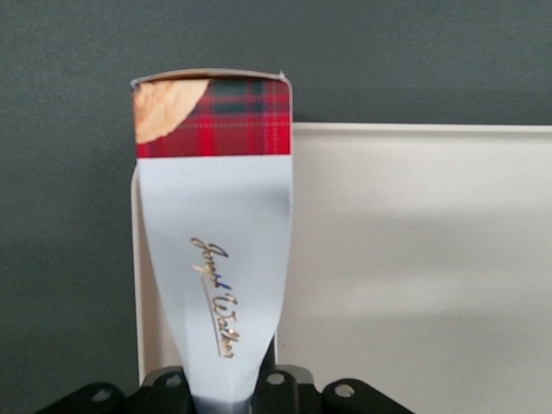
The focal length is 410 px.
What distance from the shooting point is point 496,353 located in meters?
0.233

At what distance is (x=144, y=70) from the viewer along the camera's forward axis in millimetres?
202

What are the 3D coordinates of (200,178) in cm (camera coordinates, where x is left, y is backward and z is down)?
(2.1, -11.3, -0.8)

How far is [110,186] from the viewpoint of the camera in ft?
0.682

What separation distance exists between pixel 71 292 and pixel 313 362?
13.5 centimetres

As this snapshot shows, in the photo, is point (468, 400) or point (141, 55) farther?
point (468, 400)

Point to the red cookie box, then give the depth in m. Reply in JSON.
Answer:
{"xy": [217, 258], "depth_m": 0.117}

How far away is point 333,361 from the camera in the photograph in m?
0.225

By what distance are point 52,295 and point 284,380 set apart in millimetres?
155

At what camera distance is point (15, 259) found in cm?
20.9

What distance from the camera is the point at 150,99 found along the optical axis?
0.352ft

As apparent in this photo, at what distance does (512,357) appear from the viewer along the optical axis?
23.4 centimetres

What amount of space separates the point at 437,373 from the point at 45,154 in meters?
0.240

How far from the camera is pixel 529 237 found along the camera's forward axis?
22.7 centimetres

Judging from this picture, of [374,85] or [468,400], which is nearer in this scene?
[374,85]

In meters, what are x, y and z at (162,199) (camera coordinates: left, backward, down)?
(0.032, -0.114, -0.002)

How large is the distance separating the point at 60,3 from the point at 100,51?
0.094ft
